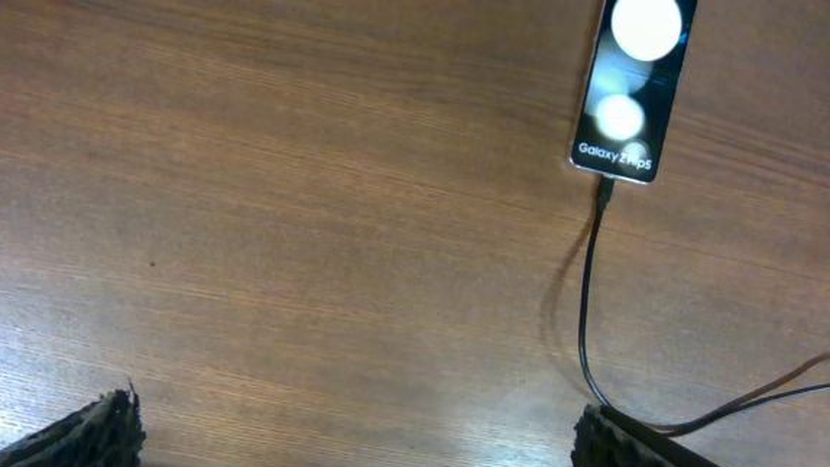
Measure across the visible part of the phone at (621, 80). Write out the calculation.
Real size ≈ 7.0 cm
Endpoints: (589, 73), (675, 93)
Apparent size = √((675 - 589)² + (93 - 73)²) = 88 px
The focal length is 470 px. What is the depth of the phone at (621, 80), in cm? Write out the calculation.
Depth = focal length × real size / apparent size = 470 × 7.0 / 88 = 37.4 cm
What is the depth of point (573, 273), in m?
0.360
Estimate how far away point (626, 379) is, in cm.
36.8
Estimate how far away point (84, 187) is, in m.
0.321
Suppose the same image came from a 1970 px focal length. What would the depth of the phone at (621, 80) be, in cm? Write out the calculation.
Depth = focal length × real size / apparent size = 1970 × 7.0 / 88 = 156.7 cm
